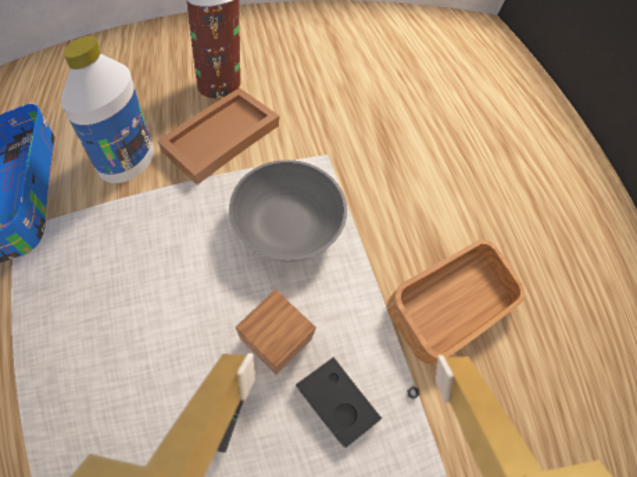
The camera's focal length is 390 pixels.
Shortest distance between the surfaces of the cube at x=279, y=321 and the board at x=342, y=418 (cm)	1.7
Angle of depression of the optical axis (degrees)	62
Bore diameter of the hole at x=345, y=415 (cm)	1.9
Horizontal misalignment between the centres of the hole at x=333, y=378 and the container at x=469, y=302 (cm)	13.7
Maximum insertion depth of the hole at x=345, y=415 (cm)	0.5
